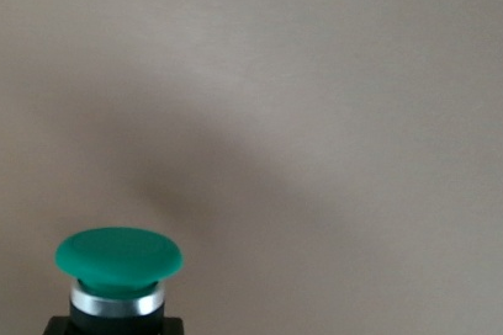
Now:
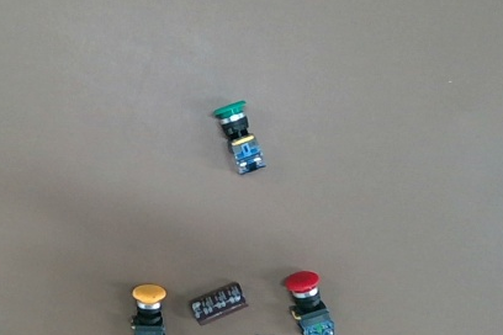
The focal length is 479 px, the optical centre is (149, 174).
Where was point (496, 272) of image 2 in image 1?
out of view
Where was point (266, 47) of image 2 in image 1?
[401, 208]
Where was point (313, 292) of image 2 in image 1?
out of view
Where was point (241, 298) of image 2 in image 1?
out of view
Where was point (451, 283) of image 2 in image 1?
out of view
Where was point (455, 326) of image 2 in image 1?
out of view
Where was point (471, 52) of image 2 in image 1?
out of view
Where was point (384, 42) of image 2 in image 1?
out of view
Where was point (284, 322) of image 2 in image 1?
out of view
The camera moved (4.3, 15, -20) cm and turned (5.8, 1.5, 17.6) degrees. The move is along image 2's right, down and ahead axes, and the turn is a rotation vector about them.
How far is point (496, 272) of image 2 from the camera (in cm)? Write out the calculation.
Same point in image 1: out of view, so can't triangulate
Estimated depth ≈ 56.0 cm
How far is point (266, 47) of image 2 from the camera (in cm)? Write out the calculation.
Same point in image 1: (401, 208)
Lens distortion: small
Without the rotation = (401, 208) rotated by (-5.8, -1.5, -17.6) degrees = (392, 180)
Disparity in y = 180 - 47 = 133 px
Pixels from centre = 180 - 174 = 6 px
Depth = (focal length · move down - pixels from centre · move ahead) / disparity = (479 · 15 - 6 · (-20)) / 133 = (7185 - (-120)) / 133 = 7305 / 133 = 54.9 cm
